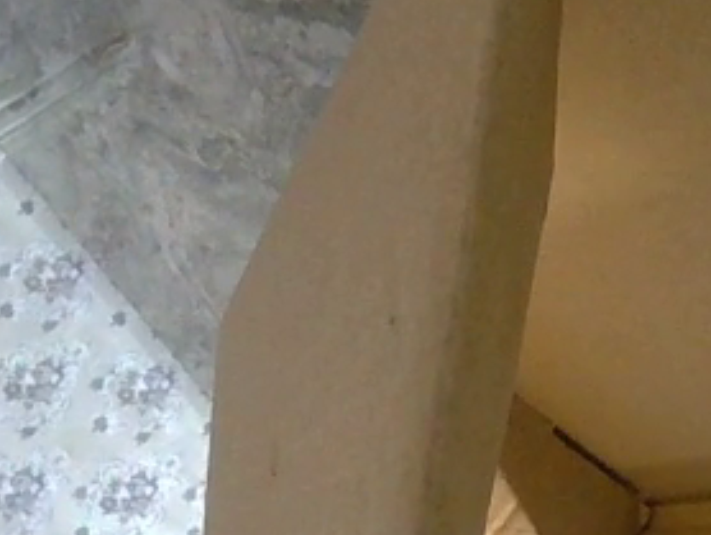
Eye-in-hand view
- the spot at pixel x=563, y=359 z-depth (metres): 0.301
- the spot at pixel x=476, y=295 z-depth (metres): 0.075
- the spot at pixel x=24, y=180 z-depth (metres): 0.831
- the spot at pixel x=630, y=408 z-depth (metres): 0.303
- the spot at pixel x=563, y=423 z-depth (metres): 0.346
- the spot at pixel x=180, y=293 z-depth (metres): 0.674
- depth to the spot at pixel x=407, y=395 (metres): 0.082
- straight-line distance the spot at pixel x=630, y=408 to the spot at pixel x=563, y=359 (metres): 0.026
